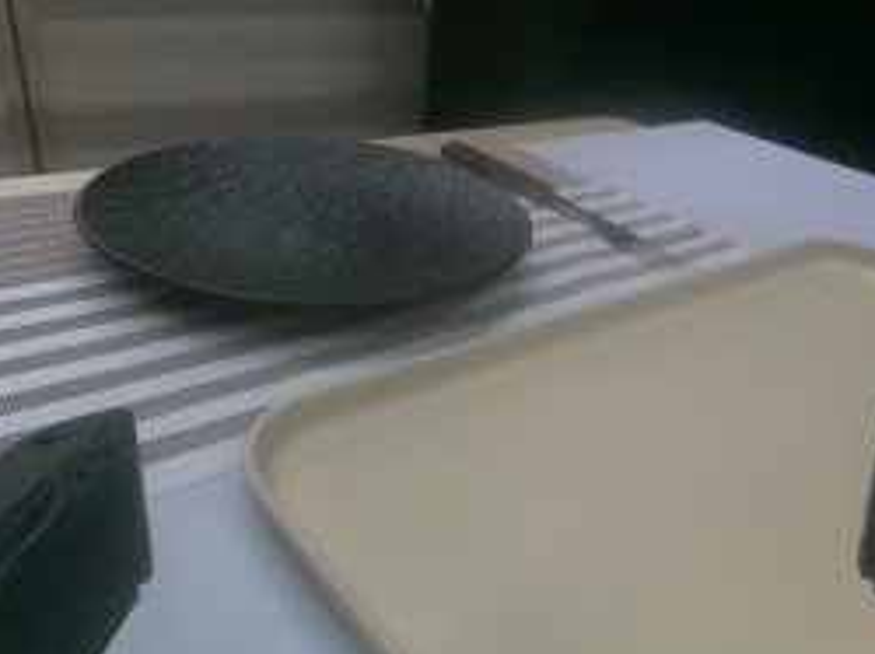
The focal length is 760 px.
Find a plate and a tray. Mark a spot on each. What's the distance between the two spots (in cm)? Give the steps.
Plate: pixel (274, 222), depth ≈ 37.8 cm
Tray: pixel (565, 501), depth ≈ 23.2 cm
Gap in the image plane ≈ 16.7 cm
Depth gap = 37.8 - 23.2 = 14.6 cm
Total distance = √(gap in the image plane² + depth gap²) = √(16.7² + 14.6²) = 22.2 cm
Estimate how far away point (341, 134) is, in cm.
176.3
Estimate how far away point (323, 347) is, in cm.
29.6
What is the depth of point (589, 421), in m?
0.269
